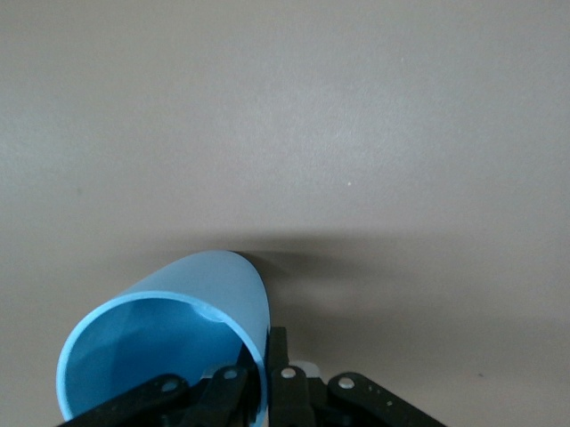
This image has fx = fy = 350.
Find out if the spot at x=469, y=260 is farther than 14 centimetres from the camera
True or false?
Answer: True
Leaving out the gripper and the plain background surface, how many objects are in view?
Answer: There is one object in view.
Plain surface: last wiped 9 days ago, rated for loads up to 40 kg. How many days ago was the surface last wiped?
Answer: The surface was last wiped 9 days ago.
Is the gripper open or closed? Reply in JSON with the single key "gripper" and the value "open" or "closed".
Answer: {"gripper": "closed"}
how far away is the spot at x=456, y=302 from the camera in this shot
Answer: 22.5 centimetres
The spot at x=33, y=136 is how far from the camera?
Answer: 23.4 centimetres
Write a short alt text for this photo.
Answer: A light blue cup lies tilted at the black fingers of a gripper, against a plain grey surface.
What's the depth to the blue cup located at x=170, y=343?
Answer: 20.4 centimetres
